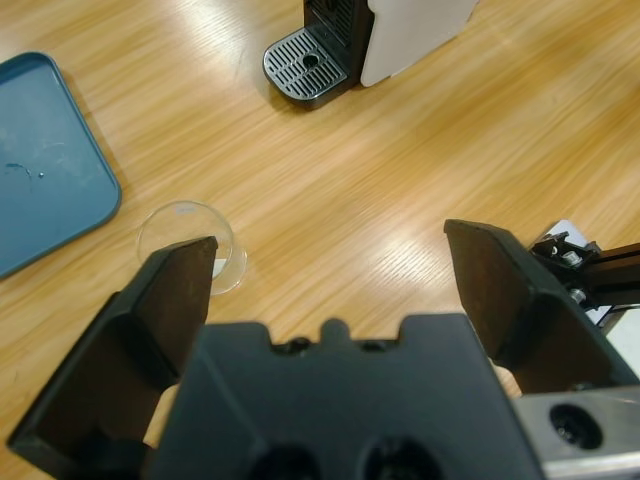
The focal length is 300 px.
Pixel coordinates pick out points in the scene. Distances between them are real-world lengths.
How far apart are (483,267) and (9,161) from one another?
457 mm

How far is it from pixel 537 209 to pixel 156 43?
50.0cm

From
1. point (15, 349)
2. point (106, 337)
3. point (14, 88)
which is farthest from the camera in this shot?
point (14, 88)

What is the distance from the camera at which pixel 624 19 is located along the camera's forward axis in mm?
445

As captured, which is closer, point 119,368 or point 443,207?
point 119,368

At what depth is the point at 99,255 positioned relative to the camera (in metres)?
0.299

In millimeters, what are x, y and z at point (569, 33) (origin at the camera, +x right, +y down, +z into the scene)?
(359, -334, 422)

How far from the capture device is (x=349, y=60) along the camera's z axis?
1.058 feet

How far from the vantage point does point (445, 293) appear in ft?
1.073

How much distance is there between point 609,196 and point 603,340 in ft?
1.456

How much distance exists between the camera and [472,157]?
364mm

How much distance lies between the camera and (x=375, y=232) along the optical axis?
33.3 centimetres

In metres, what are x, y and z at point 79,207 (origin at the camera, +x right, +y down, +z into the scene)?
(-0.256, -0.053, 0.304)

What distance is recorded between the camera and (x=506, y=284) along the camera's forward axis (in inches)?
3.27

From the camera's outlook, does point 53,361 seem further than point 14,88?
No

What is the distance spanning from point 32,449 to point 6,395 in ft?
1.125

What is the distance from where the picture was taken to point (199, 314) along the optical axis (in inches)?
4.17
